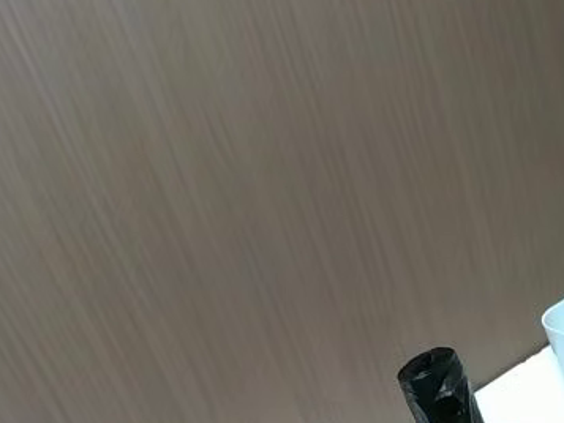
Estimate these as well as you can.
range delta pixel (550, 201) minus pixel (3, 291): 0.175 metres
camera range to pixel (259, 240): 0.549 metres
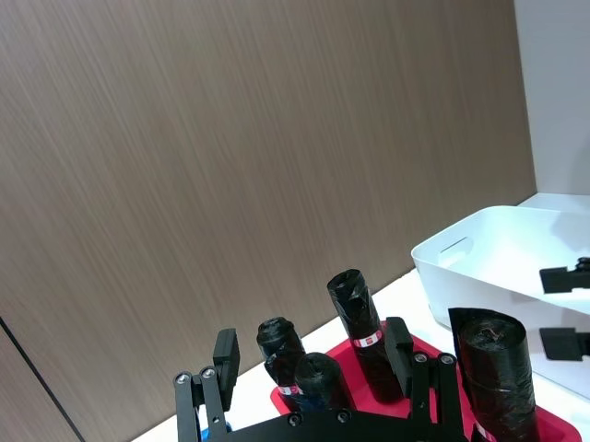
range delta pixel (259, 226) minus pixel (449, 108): -0.136 metres
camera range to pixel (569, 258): 0.510 metres
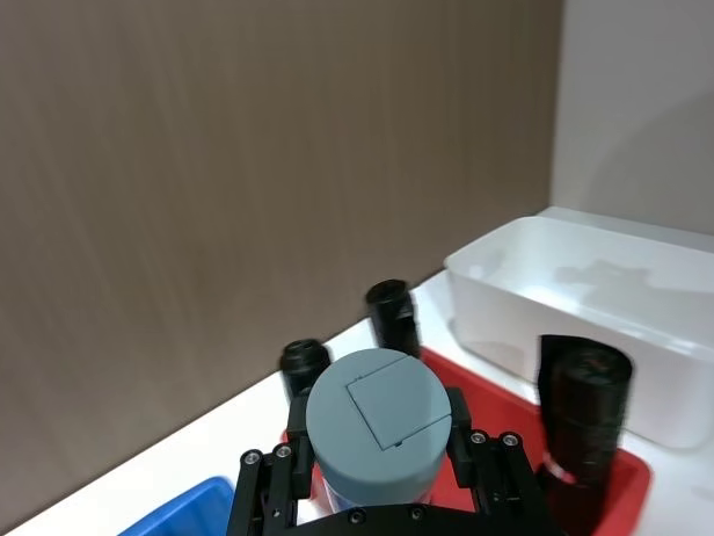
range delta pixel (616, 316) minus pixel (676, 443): 0.187 metres
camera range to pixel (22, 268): 0.374 metres
